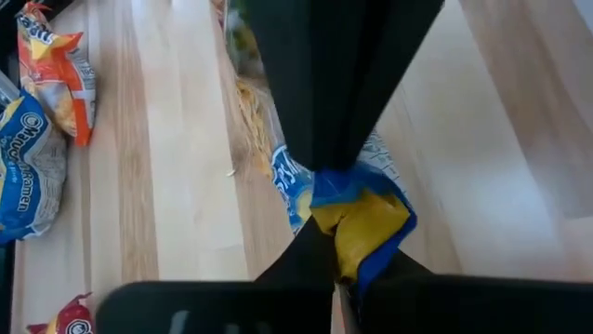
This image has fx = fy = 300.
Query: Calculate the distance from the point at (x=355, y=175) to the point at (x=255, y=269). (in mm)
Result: About 160 millimeters.
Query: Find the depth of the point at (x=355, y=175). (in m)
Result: Approximately 0.068 meters.
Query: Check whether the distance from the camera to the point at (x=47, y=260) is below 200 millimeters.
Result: nope
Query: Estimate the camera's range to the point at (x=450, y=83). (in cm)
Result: 17.1 centimeters or so.
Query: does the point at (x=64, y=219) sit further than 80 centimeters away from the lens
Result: nope
